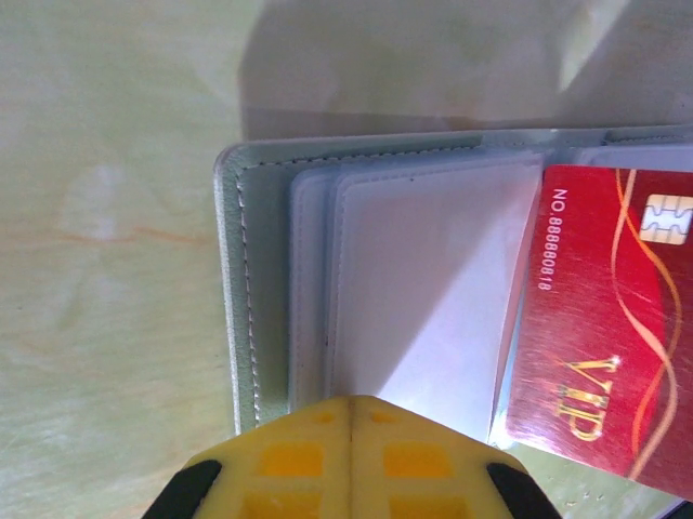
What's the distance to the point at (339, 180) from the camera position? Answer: Approx. 0.071 m.
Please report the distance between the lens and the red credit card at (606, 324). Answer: Approx. 0.098 m.
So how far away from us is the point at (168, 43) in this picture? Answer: Approx. 0.061 m.
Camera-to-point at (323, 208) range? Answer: Approx. 0.073 m.
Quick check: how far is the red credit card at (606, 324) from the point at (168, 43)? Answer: Approx. 0.105 m.
